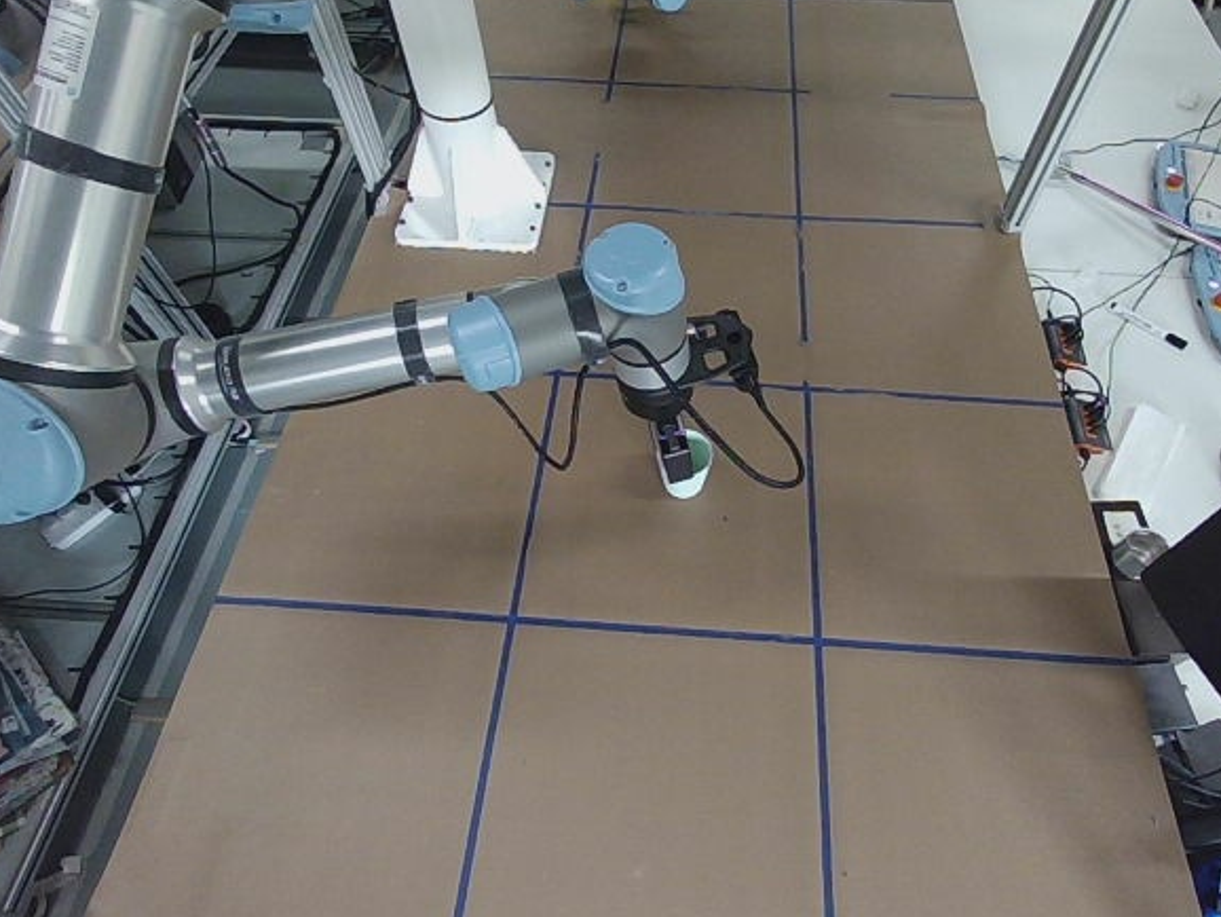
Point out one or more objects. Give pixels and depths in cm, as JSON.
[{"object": "stack of books", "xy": [30, 732], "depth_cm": 151.3}, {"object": "steel tumbler cup", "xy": [1135, 552], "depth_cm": 108.8}, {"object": "white mounting column", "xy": [465, 182], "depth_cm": 136.0}, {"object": "aluminium frame post", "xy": [1095, 64], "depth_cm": 114.9}]
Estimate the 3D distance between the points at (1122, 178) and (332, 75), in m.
1.594
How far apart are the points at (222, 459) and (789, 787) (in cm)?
173.2
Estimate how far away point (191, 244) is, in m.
2.447
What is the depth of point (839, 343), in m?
1.293
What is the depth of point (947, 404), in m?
1.222
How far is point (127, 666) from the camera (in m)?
1.729
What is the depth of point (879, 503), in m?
1.122
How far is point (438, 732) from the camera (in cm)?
94.3
